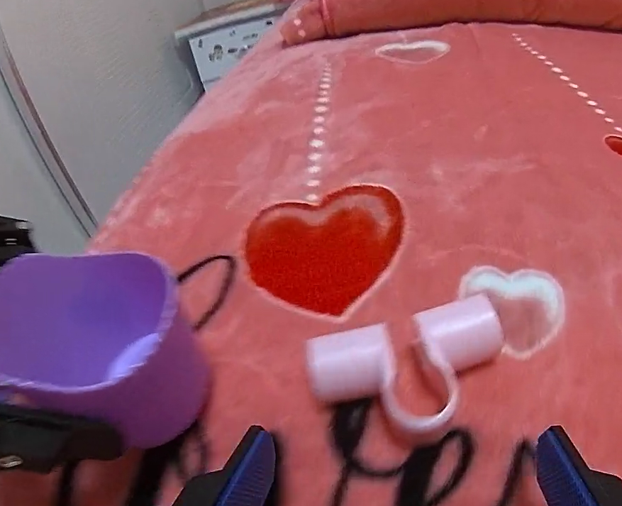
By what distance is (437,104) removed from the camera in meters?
0.327

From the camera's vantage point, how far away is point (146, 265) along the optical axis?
0.508 ft

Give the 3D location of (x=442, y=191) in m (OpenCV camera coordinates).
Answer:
(0.072, -0.035, 0.237)

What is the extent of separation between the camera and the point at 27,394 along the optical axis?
105mm

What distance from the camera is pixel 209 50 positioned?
55.42 inches

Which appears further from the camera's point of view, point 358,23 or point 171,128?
point 171,128

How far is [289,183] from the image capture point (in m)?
0.276

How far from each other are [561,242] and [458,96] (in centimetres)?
19.2

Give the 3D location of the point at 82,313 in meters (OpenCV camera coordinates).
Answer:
(-0.096, 0.021, 0.163)

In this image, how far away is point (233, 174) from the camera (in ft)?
0.997

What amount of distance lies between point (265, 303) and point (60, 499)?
0.135 meters

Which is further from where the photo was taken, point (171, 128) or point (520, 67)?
point (171, 128)

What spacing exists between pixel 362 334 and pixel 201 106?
15.90 inches

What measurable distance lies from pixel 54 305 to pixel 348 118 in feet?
0.826

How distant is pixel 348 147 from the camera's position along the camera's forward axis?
29.5cm

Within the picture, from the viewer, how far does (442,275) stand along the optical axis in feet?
0.623

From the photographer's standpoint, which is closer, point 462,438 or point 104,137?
point 462,438

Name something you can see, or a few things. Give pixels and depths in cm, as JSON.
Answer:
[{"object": "pink clip", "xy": [350, 363], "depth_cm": 14.3}]
